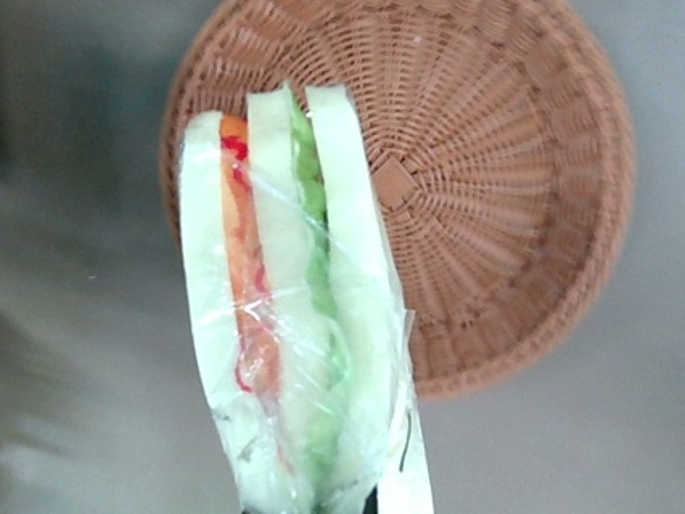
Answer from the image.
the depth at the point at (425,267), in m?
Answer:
0.440 m.
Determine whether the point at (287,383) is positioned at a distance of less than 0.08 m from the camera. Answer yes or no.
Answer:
No.
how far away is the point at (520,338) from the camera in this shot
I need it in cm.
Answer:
40.6 cm.
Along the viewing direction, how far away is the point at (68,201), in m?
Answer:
0.495 m.
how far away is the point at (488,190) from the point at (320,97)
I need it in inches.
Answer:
11.4 in.
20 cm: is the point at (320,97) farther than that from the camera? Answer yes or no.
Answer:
No.
